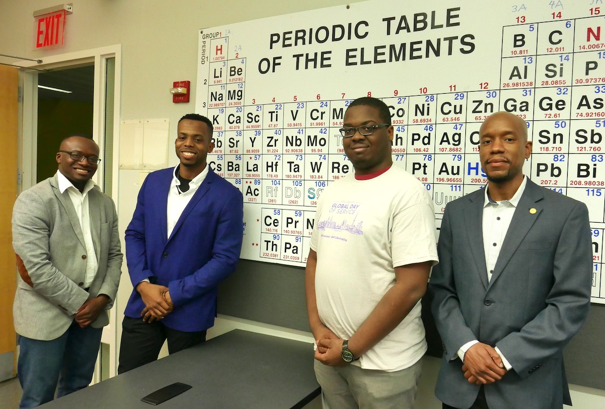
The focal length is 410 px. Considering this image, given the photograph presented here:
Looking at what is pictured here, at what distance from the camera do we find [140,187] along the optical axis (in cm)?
274

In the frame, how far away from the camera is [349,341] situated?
4.68 feet

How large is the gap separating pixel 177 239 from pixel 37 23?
2492mm

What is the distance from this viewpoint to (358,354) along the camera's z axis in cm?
140

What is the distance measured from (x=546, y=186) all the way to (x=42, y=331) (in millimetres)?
2275

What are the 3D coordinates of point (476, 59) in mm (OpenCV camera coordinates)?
(743, -620, 1758)

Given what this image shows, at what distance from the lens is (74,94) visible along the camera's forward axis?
645 cm

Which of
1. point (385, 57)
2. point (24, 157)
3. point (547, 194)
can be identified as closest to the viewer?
point (547, 194)

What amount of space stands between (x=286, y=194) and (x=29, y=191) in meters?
1.22

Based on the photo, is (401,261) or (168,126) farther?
(168,126)

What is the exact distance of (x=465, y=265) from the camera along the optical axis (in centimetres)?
143

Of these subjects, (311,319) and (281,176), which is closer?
(311,319)

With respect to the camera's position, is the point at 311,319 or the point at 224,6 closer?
the point at 311,319

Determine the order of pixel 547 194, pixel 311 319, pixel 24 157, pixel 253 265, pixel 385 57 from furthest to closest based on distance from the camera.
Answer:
1. pixel 24 157
2. pixel 253 265
3. pixel 385 57
4. pixel 311 319
5. pixel 547 194

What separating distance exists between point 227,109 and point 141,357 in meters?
1.40

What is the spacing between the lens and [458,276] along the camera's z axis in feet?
4.77

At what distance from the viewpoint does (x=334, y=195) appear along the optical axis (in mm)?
1622

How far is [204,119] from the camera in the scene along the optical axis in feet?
7.04

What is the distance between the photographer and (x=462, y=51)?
70.3 inches

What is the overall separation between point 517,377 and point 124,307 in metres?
2.41

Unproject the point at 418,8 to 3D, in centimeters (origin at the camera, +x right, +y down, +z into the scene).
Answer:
(53, -89, 187)

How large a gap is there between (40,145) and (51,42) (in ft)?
15.2

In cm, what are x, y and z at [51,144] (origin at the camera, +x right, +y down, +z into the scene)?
(-449, -108, 736)
